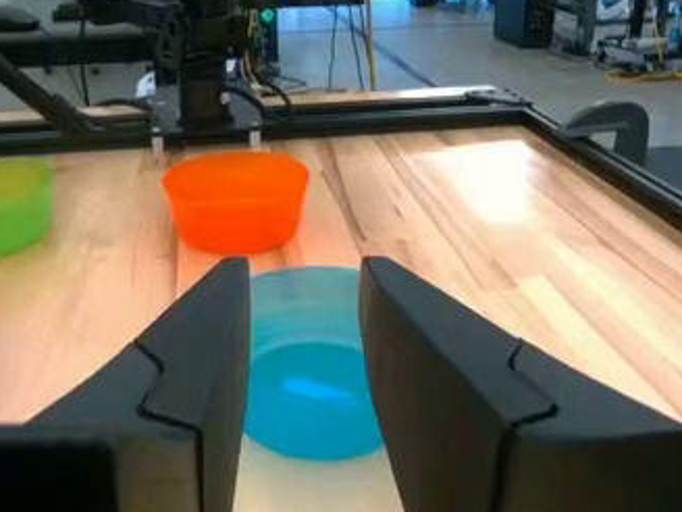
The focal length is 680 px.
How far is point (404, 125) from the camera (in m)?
0.796
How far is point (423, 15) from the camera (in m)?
5.597
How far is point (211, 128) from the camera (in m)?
0.747
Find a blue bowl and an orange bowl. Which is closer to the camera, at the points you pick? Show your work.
Blue bowl: pixel (308, 390), depth: about 35.1 cm
Orange bowl: pixel (225, 213), depth: about 50.3 cm
Compare the depths: 35.1 < 50.3
Closer to the camera: blue bowl
